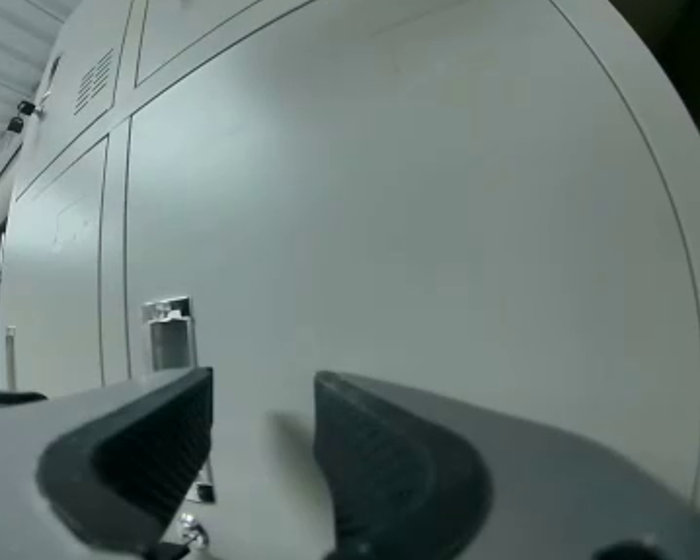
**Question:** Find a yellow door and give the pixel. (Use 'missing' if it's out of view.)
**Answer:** missing

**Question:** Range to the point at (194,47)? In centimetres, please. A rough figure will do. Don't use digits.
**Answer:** fourteen centimetres

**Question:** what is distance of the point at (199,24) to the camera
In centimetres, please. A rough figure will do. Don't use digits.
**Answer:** fourteen centimetres

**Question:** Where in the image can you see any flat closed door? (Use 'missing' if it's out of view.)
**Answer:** (437,221)

